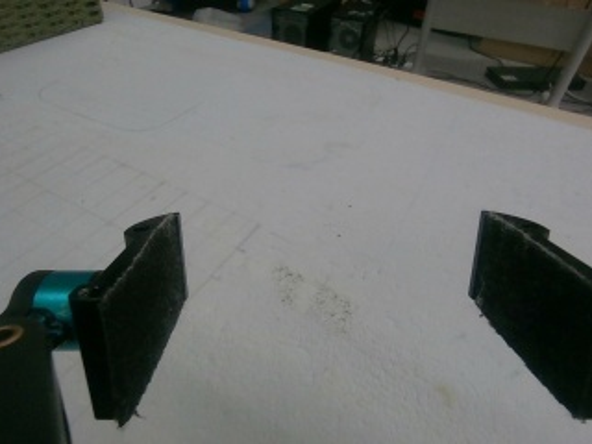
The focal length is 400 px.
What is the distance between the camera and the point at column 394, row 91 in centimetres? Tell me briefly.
The camera is 39.8 cm from the point at column 394, row 91.
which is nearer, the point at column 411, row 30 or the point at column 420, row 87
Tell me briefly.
The point at column 420, row 87.
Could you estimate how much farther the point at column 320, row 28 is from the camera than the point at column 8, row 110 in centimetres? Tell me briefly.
Roughly 135.2 cm farther from the camera.
